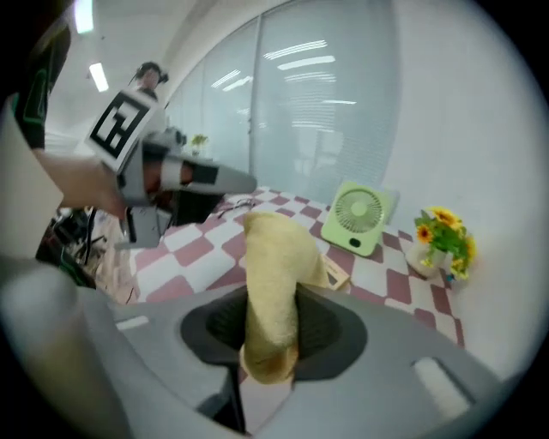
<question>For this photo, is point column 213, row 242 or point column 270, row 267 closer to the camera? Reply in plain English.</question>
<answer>Point column 270, row 267 is closer.</answer>
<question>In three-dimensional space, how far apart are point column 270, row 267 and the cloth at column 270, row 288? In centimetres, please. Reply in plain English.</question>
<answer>My estimate is 1.6 cm.</answer>
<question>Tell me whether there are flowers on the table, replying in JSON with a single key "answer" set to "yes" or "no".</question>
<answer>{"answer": "yes"}</answer>
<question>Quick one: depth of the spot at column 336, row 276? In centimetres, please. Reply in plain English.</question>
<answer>It's 20.3 cm away.</answer>
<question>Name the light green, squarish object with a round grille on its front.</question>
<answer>a small fan</answer>
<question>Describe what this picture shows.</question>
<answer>A gripper holds a yellow cloth in front of a table with a checkered covering, where a green fan and a pot of yellow flowers stand, while another gripper with a black-and-white marker is seen on the left.</answer>
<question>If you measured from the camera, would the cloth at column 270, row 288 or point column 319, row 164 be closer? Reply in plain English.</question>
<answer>The cloth at column 270, row 288 is in front.</answer>
